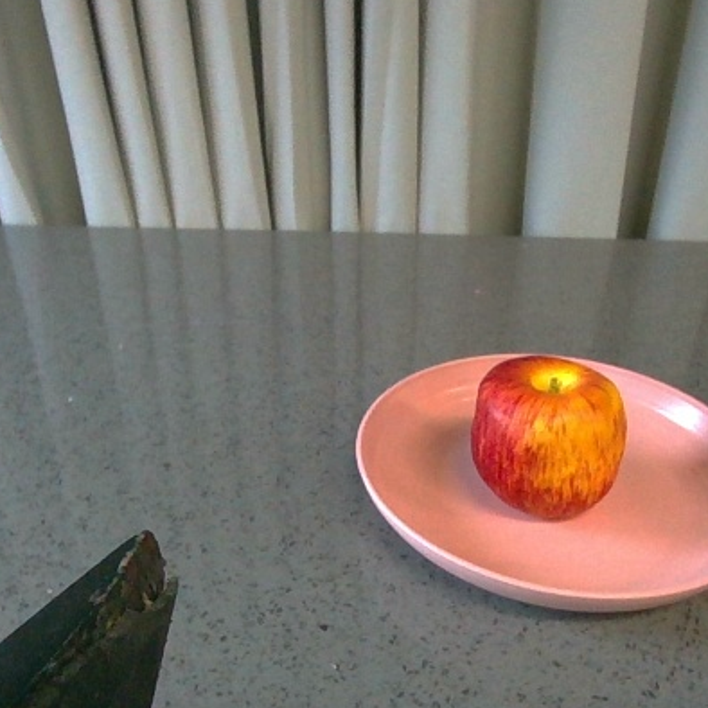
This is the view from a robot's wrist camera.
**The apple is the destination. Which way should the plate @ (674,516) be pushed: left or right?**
left

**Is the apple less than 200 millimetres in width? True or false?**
true

